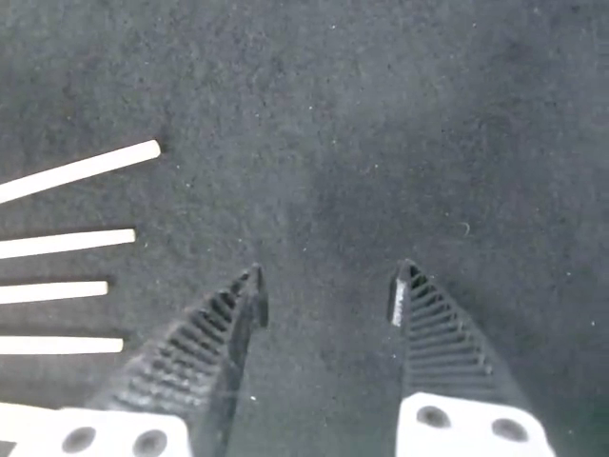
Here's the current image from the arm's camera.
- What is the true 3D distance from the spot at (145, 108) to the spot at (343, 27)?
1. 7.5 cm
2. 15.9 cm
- 1
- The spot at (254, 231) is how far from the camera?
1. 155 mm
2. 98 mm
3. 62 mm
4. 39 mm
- 1
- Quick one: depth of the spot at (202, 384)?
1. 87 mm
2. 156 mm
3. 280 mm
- 1
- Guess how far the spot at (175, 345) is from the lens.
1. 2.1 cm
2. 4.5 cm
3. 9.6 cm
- 3
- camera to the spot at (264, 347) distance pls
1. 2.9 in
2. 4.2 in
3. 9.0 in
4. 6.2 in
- 4
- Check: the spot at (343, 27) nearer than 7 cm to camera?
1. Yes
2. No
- 2
